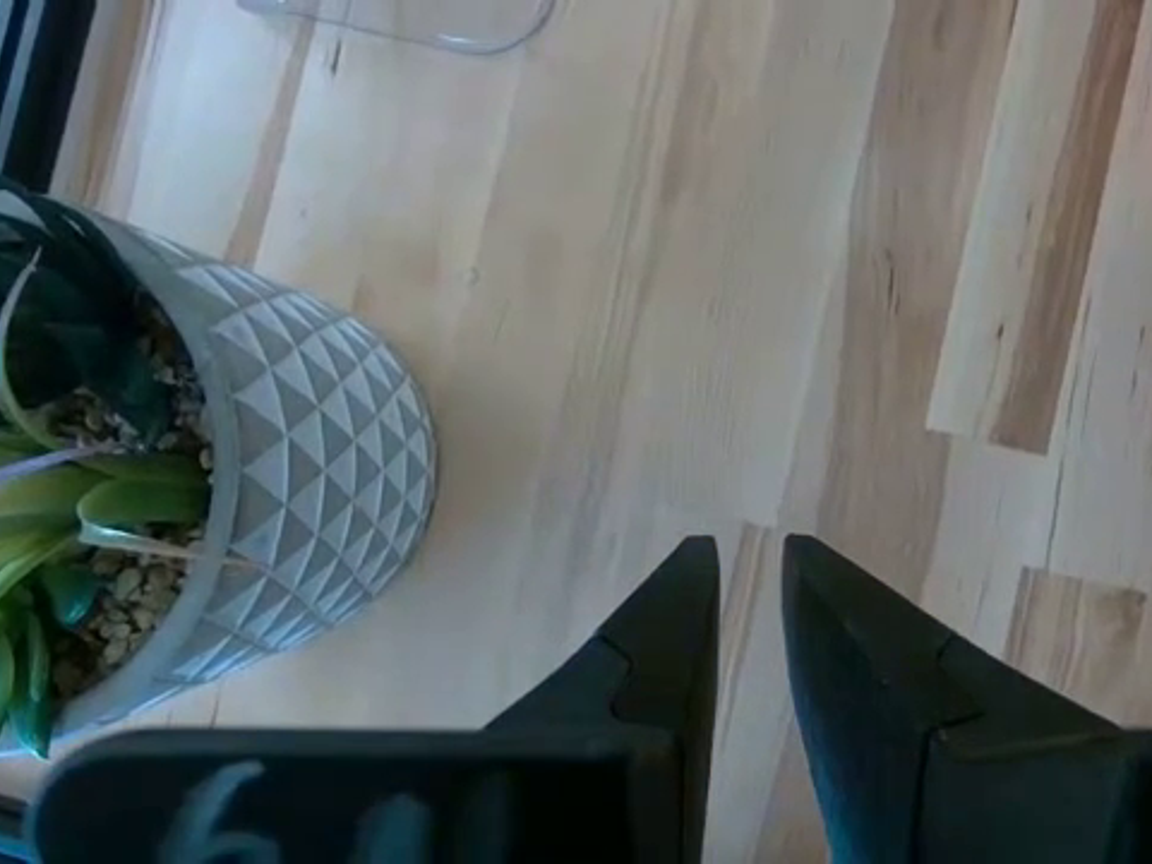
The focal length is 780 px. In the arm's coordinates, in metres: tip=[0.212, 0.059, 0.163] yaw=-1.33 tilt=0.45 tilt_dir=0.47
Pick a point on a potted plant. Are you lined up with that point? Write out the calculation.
Potted plant: pixel (176, 502)
Going straight down, the gripper lands at: (768, 534)
Offset right in the image ~ -0.131 m
Offset up in the image ~ 0.011 m
Image right, in the arm's axes = (cos(yaw), sin(yaw)) = (cos(-1.33), sin(-1.33)) = (0.238, -0.971)
Image up, in the arm's axes = (-sin(yaw), cos(yaw)) = (0.971, 0.238)
Move = offset right * image right + offset up * image up = -0.131 * (0.238, -0.971) + 0.011 * (0.971, 0.238) = (-0.020, 0.130) m
Goal = tip + move = (0.212, 0.059) + (-0.020, 0.130) = (0.192, 0.189) m
Distance to move = sqrt((-0.020)**2 + 0.130**2) = 0.132 m
Lined up (within 0.02 m)? 0.132 >= 0.02, so no
